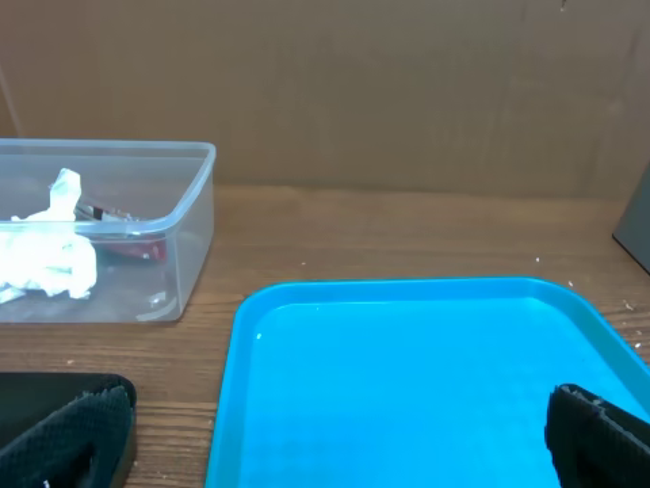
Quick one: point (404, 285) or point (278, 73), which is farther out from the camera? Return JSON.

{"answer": "point (278, 73)"}

